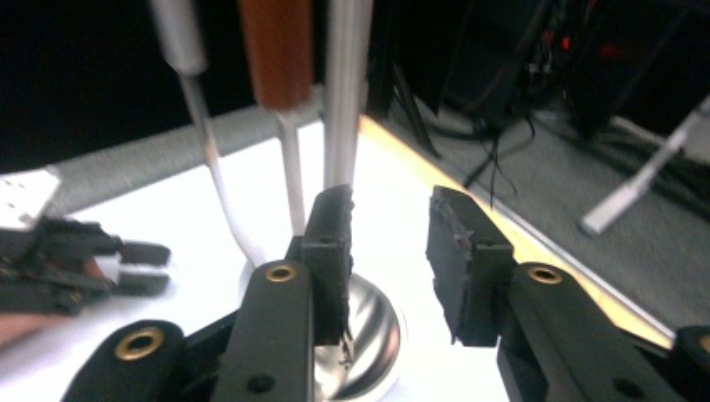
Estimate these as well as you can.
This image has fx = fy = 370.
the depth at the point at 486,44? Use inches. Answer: about 55.9 inches
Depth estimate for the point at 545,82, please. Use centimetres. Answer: about 171.7 centimetres
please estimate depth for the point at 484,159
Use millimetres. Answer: about 1570 millimetres
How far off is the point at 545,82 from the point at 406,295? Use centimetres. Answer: about 171.3 centimetres
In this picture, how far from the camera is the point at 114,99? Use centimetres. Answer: about 111.5 centimetres
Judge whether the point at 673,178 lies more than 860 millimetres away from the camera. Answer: yes
